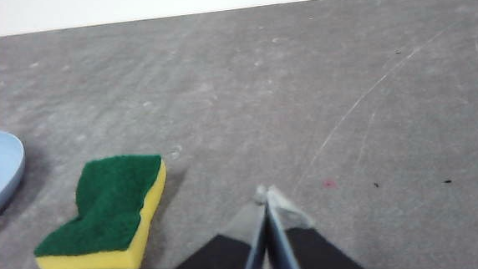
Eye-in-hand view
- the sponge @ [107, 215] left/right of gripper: left
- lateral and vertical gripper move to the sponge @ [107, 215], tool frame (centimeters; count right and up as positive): (-11.4, -8.4)
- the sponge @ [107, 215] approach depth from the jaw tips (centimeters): 11.3
